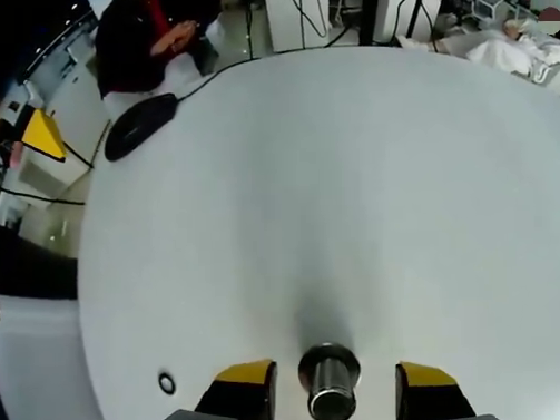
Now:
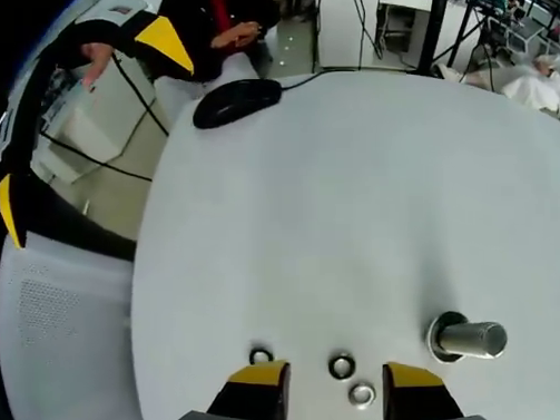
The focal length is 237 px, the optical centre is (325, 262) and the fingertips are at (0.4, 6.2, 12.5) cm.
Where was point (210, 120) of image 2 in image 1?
[122, 147]
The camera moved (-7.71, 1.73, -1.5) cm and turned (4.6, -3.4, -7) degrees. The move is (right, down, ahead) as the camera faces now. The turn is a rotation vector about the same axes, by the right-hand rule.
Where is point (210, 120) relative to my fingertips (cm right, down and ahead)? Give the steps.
Match in image 1: (122, 147)
Lens distortion: too large to triangulate
Depth by eye ~ 20.3 cm
Right of the camera ~ -12.5 cm
Down from the camera ~ -15.4 cm
From the fingertips = (right, down, depth) - fingertips = (-12.5, -15.4, 20.3) - (0.4, 6.2, 12.5) = (-12.9, -21.6, 7.8) cm
Would closing now pinch that exact spot? no
